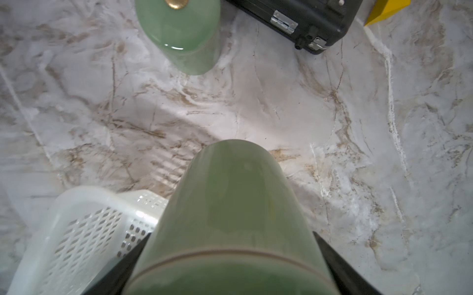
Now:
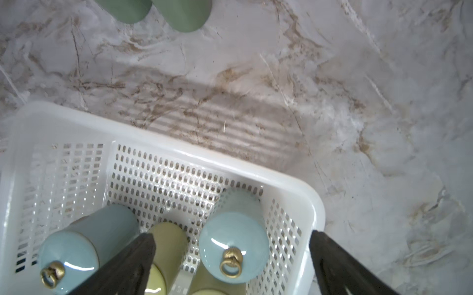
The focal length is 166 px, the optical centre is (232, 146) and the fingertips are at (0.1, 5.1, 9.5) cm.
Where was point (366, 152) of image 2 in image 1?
[374, 248]
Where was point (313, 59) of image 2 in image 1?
[354, 162]
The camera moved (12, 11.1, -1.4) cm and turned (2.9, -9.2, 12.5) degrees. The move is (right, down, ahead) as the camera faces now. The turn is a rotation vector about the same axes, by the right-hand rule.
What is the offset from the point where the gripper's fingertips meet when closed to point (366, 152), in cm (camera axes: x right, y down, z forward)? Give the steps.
In image 1: (374, 248)
Lens distortion: small
Corrected for the turn = (374, 248) rotated by (-2.9, 9.2, -12.5) degrees = (460, 237)
Disparity in x = 460 − 366 = 94 px
Pixels from centre = 460 − 232 = 228 px
Depth = (focal length × move right − pixels from centre × move ahead) ÷ disparity = (166 × 12 − 228 × (-1.4)) ÷ 94 = (1992 − (-319.2)) ÷ 94 = 2311.2 ÷ 94 = 24.6 cm
Right of the camera ≈ 19.9 cm
Down from the camera ≈ 0.7 cm
Offset = (right, down, depth) − fingertips = (19.9, 0.7, 24.6) − (0.1, 5.1, 9.5) = (19.8, -4.4, 15.1) cm
Between the fingers? no
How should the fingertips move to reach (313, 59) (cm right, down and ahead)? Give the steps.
In image 1: (354, 162)
Lens distortion: small
Corrected for the turn = (354, 162) rotated by (-2.9, 9.2, -12.5) degrees = (403, 139)
Disparity in x = 403 − 313 = 90 px
Pixels from centre = 403 − 232 = 171 px
Depth = (focal length × move right − pixels from centre × move ahead) ÷ disparity = (166 × 12 − 171 × (-1.4)) ÷ 90 = (1992 − (-239.4)) ÷ 90 = 2231.4 ÷ 90 = 24.8 cm
Right of the camera ≈ 12.1 cm
Down from the camera ≈ -12.2 cm
Offset = (right, down, depth) − fingertips = (12.1, -12.2, 24.8) − (0.1, 5.1, 9.5) = (12.0, -17.3, 15.3) cm
Between the fingers? no
